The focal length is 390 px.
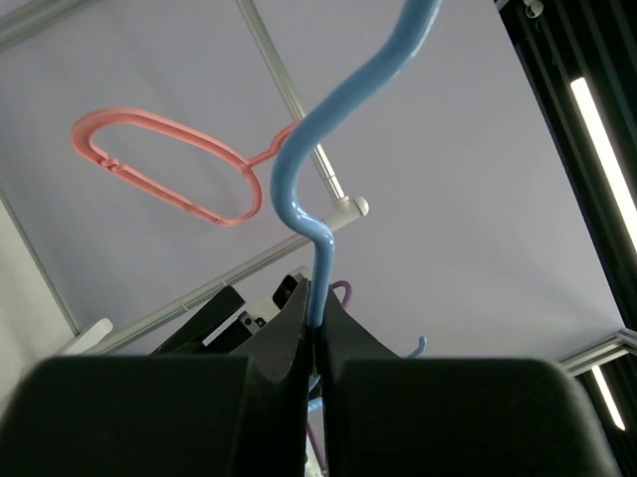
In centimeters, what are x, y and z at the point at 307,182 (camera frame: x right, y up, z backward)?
(-2.4, 11.2, -73.0)

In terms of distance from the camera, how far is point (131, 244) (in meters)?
0.744

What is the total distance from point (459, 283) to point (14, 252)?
781 millimetres

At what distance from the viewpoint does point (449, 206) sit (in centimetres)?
72.7

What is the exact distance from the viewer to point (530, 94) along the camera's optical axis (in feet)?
2.303

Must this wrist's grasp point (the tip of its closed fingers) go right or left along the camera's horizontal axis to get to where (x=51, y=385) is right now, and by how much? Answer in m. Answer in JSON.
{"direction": "left", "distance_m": 0.021}

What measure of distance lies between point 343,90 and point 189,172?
2.335 ft

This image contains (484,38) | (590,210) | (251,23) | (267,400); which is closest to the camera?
(267,400)

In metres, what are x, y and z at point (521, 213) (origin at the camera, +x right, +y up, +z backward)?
(0.379, 0.055, -0.727)

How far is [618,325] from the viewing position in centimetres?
75.0

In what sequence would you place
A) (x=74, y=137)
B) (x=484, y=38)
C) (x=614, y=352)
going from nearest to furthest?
1. (x=74, y=137)
2. (x=484, y=38)
3. (x=614, y=352)

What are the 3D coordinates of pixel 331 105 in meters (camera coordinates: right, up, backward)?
(0.002, 0.026, -0.075)

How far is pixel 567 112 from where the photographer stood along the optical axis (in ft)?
7.513

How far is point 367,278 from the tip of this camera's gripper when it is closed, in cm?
60.4

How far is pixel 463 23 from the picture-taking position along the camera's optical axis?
0.690m

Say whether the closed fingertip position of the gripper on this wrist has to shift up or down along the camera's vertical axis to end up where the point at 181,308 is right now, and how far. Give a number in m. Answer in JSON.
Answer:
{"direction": "down", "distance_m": 0.074}

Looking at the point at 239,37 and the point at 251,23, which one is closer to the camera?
the point at 251,23

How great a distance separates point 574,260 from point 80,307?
954mm

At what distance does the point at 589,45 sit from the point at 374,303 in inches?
85.54

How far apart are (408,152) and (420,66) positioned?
0.156 m

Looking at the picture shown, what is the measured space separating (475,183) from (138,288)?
2.211 ft

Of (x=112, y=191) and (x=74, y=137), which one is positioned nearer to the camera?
(x=74, y=137)

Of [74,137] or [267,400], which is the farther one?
[74,137]

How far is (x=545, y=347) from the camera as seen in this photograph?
0.756 metres

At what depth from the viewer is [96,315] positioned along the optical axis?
2.478 ft

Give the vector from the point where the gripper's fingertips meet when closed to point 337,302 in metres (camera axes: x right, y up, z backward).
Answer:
(0.007, 0.001, 0.030)

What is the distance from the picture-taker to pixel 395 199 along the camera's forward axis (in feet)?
2.386
